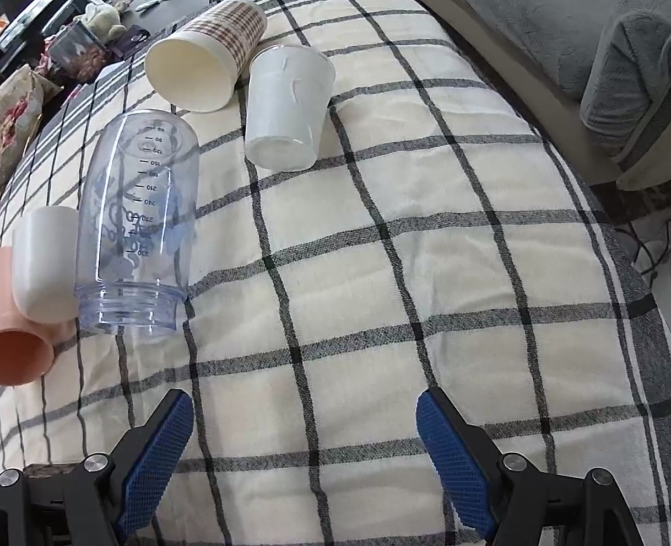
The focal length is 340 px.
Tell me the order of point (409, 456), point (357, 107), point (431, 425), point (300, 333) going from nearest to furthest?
point (431, 425), point (409, 456), point (300, 333), point (357, 107)

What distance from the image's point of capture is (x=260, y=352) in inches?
6.36

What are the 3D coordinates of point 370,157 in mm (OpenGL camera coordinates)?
(20, 65, -182)

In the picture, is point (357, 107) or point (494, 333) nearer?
point (494, 333)

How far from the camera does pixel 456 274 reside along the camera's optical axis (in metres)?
0.154

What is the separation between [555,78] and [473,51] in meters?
0.378

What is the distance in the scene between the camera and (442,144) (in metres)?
0.176

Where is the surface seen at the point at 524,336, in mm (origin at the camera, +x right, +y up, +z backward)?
(89, -27, -139)

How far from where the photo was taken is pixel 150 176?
0.483 feet

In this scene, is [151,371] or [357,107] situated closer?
[151,371]

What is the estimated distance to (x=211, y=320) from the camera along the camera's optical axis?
172mm

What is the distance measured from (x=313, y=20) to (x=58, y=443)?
0.407 m

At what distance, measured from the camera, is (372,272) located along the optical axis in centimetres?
16.3

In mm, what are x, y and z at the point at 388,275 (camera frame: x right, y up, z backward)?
(25, -1, -161)

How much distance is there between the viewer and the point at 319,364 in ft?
0.507

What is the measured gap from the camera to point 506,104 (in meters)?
0.179

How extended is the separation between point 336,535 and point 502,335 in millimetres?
123

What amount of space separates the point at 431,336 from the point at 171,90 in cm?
24.0

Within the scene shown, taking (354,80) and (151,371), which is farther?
(354,80)

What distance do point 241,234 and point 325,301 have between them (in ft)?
0.209

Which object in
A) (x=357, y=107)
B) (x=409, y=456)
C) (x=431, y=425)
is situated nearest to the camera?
(x=431, y=425)

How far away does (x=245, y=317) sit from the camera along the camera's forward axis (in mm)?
169

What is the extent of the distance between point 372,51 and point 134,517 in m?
0.282
